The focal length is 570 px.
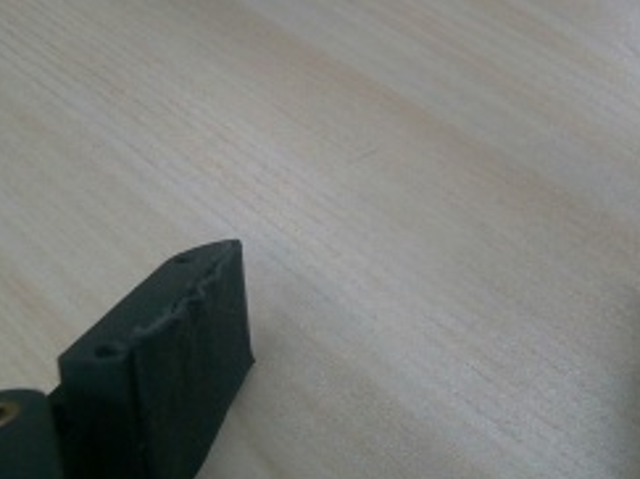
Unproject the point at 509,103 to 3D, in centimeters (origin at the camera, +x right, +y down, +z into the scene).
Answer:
(4.6, -3.3, 13.3)

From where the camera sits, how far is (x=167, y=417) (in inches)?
2.79

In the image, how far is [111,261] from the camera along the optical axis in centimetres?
12.8

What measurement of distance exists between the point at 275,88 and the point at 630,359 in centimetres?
10.1

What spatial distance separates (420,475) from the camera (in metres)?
0.099

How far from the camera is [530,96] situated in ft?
0.436

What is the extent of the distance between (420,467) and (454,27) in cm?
10.8

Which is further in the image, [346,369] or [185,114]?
[185,114]

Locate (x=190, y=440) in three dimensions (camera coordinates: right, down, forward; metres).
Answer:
(-0.016, 0.026, 0.077)

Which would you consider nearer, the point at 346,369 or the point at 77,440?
the point at 77,440

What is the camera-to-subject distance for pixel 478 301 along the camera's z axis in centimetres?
11.1

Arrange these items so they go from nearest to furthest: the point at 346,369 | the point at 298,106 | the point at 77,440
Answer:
the point at 77,440 → the point at 346,369 → the point at 298,106

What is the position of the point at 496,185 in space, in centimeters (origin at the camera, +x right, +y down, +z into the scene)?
(3.9, -1.2, 12.3)

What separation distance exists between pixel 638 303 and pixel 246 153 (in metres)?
0.091

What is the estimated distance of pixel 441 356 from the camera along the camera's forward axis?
0.108 meters

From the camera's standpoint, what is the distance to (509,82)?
0.135 meters

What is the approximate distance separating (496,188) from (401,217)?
0.022 metres

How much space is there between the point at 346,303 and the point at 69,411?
0.193ft

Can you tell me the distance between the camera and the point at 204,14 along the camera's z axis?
15.9 centimetres

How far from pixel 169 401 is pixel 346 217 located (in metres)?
0.063

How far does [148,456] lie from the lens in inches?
2.68

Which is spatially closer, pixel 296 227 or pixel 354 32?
pixel 296 227

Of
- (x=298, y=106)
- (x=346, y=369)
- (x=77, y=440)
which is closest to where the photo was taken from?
(x=77, y=440)
